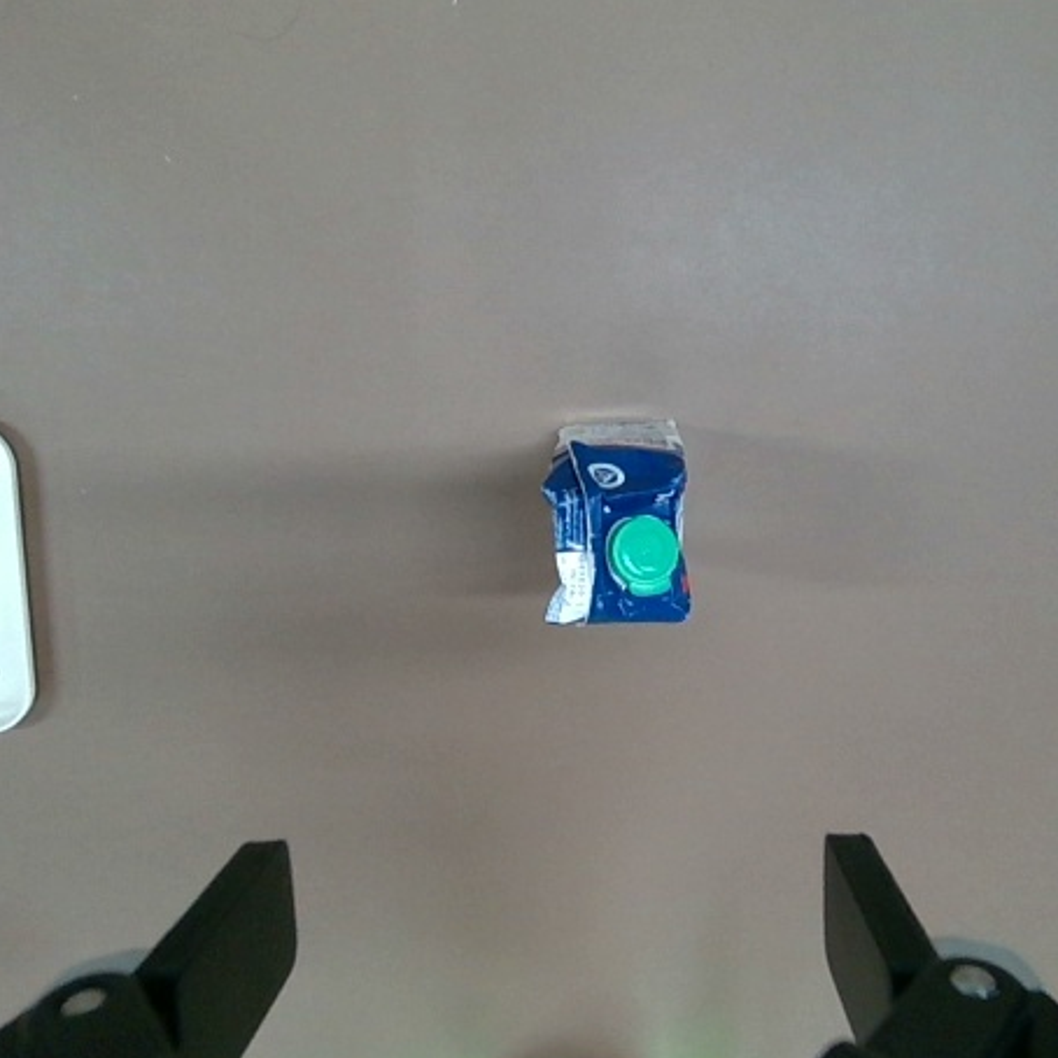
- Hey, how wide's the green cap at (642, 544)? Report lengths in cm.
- 3.1 centimeters
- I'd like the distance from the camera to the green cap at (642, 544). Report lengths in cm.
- 39.7 centimeters
